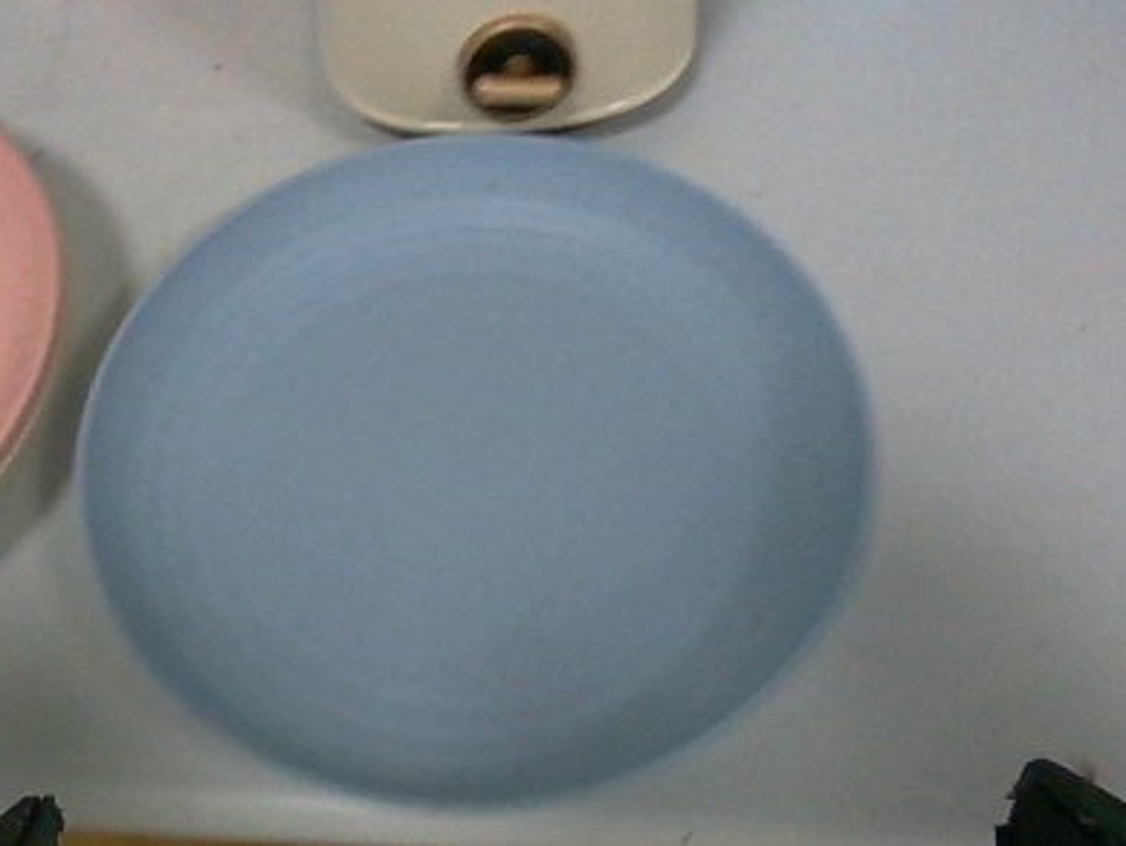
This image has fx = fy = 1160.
The blue plate at <479, 456> — how wide is it in reality (centimetres)?
=> 22.4 cm
Report the depth value at the blue plate at <479, 456>. Give it in centimetres.
=> 35.1 cm
